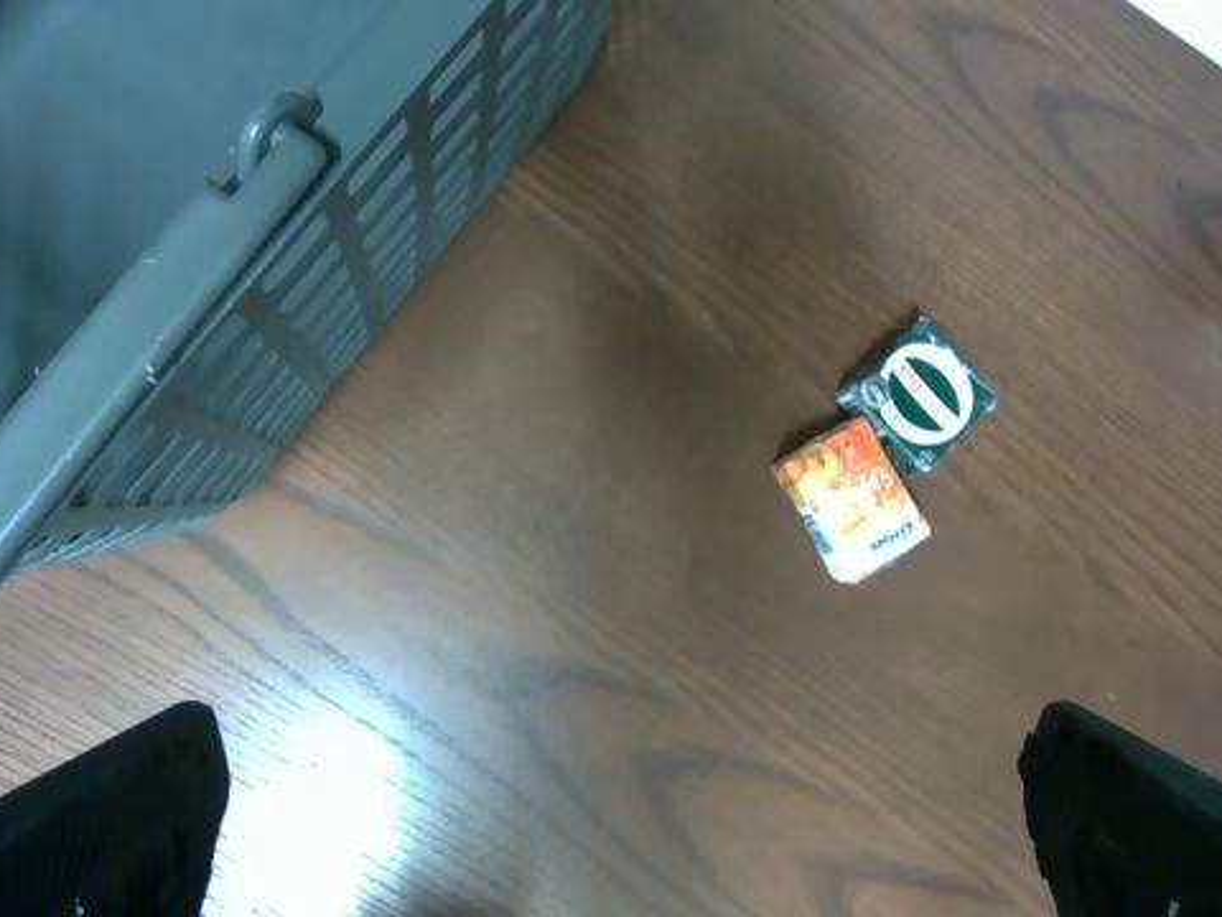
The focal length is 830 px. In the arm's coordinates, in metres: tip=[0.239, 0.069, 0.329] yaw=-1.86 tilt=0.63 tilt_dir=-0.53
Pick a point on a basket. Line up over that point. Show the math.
Basket: at (128, 230)
Going straight down, the gripper lands at: (499, 620)
Offset right in the picture ≈ -0.196 m
Offset up in the picture ≈ 0.194 m
Picture right, in the arm's axes = (cos(yaw), sin(yaw)) = (cos(-1.86), sin(-1.86)) = (-0.285, -0.958)
Picture up, in the arm's axes = (-sin(yaw), cos(yaw)) = (0.958, -0.285)
Move = offset right · picture right + offset up · picture up = -0.196 · (-0.285, -0.958) + 0.194 · (0.958, -0.285) = (0.242, 0.132) m
Goal = tip + move = (0.239, 0.069) + (0.242, 0.132) = (0.481, 0.201) m
Distance to move = √(0.242² + 0.132²) = 0.276 m
Already lined up (within 0.02 m)? 0.276 ≥ 0.02, so no
